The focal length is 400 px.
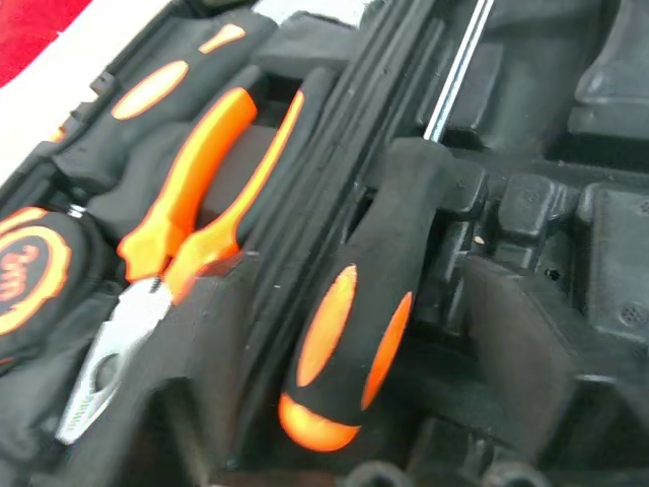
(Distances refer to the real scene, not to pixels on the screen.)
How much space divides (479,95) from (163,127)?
4.74 inches

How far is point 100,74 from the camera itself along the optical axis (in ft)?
0.609

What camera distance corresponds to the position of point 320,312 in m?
0.096

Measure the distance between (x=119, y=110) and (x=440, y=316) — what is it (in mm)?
152

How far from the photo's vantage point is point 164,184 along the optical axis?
0.476ft

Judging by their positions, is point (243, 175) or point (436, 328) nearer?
point (436, 328)

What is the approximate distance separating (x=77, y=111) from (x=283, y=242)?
0.132m

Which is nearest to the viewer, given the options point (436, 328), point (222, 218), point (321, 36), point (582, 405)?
point (582, 405)

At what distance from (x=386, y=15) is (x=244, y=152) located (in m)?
0.076

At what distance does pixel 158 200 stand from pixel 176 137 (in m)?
0.029

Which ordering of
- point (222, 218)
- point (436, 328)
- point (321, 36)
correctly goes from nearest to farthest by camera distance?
1. point (436, 328)
2. point (222, 218)
3. point (321, 36)

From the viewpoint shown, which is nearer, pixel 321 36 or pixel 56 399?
pixel 56 399

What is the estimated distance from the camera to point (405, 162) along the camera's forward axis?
11.4 centimetres

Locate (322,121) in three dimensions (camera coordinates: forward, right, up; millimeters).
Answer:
(133, 0, 41)

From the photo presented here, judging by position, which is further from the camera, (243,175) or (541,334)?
(243,175)

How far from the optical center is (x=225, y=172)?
0.148m

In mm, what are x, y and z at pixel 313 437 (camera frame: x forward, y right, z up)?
(87, -2, -43)

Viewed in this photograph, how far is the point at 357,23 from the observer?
0.161 m

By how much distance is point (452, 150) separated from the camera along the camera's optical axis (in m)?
0.138

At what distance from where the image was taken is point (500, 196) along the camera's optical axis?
0.114m

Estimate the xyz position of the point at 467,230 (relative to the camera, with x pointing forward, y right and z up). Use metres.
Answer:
(0.112, 0.041, 0.004)

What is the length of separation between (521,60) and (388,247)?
3.77 inches

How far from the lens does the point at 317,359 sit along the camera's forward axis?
0.298 ft
